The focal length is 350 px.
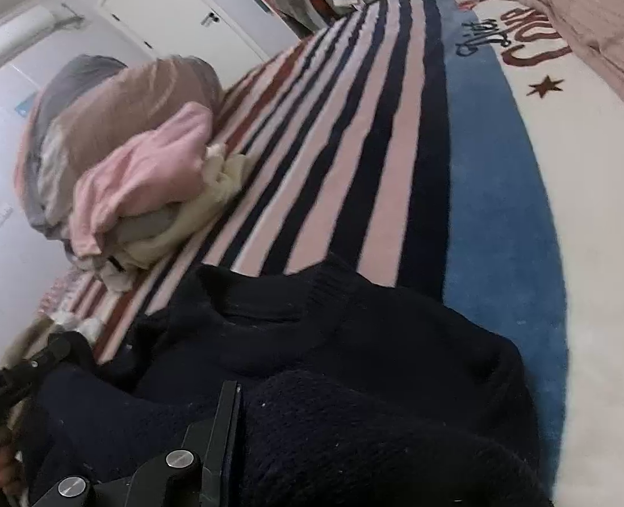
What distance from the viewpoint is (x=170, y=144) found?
1.344ft

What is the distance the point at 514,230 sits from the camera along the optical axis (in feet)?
0.580

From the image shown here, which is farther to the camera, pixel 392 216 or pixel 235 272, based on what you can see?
pixel 235 272

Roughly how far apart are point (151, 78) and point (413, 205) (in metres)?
0.699

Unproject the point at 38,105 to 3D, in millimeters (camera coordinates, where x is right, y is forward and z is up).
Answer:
(-728, 692, 458)

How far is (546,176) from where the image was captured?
18.3 centimetres

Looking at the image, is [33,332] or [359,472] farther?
[33,332]

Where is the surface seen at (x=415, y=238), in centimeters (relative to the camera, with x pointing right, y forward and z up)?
(6.7, 21.9, 1.1)

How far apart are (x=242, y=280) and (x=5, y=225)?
2.425 m

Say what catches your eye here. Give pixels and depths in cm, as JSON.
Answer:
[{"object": "sweater", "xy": [268, 339], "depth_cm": 20.5}]

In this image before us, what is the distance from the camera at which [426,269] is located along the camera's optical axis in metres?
0.198

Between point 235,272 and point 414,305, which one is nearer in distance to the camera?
point 414,305

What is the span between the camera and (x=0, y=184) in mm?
1677

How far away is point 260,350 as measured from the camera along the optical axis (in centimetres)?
20.2

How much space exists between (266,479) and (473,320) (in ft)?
0.434

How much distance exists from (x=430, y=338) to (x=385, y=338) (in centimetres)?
2.3

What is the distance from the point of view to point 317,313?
0.195m

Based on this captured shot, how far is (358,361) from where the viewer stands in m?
0.164
